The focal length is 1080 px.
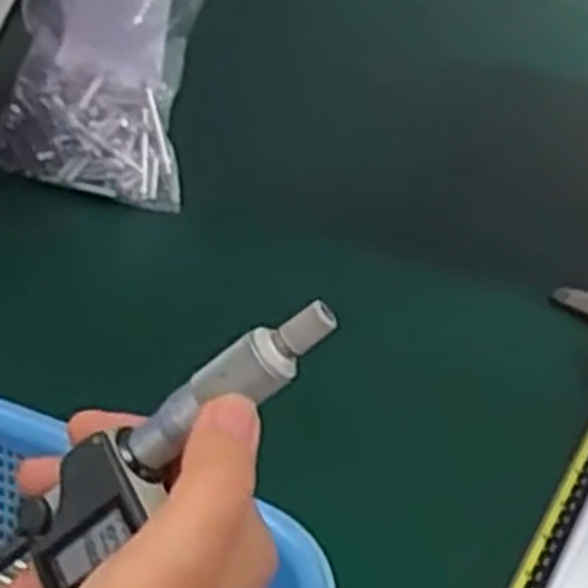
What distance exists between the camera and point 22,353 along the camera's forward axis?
0.682m

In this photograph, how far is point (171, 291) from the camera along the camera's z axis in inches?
27.13

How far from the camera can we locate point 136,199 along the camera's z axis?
0.703 m

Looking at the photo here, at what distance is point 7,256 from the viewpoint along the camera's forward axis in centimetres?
69.4

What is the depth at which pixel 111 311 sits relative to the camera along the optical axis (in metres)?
0.690

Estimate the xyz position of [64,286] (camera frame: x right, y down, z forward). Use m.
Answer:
(-0.147, -0.005, 0.694)

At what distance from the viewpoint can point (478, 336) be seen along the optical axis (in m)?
0.652

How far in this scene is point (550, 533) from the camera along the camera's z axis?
50.4 centimetres

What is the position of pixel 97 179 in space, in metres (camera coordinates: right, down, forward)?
(-0.126, -0.073, 0.695)

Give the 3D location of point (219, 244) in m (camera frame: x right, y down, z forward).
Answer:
(-0.048, -0.032, 0.698)

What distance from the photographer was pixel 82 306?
0.690 meters

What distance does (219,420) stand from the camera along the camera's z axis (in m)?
0.293
